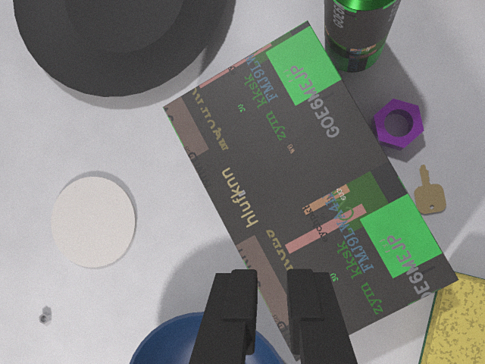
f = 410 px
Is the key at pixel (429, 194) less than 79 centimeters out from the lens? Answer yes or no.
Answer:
yes
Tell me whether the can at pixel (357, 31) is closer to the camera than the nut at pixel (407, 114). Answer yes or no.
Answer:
yes
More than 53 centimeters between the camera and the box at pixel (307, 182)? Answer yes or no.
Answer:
no
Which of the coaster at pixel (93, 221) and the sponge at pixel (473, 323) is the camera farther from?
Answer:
coaster
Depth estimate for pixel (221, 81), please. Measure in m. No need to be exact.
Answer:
0.33
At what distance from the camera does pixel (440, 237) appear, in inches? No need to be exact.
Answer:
14
